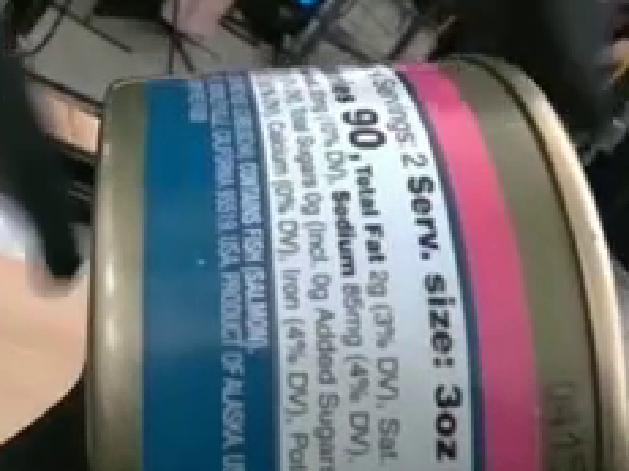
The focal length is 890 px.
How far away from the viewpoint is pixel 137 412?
0.239ft

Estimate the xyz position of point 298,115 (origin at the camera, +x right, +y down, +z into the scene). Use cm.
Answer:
(-0.2, -1.2, 8.9)

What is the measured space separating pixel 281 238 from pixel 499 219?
20 mm

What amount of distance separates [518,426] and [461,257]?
0.60 inches

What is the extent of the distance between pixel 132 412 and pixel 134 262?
13mm

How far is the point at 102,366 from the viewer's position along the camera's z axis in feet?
0.245

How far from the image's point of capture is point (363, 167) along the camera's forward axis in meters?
0.085

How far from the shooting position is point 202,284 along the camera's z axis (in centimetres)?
7.6

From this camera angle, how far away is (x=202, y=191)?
8.2 cm

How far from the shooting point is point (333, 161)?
0.279 ft

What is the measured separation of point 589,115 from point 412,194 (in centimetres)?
6.1

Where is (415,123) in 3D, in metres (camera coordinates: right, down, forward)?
(0.010, -0.011, 0.089)

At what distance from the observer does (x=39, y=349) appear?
1.275 feet

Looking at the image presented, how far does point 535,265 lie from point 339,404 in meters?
0.021

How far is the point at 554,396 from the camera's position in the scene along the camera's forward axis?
0.249 ft

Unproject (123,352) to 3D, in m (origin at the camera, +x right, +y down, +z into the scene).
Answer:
(-0.017, 0.010, 0.074)

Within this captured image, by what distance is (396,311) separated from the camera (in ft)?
0.252

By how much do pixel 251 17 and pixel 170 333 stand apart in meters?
4.973
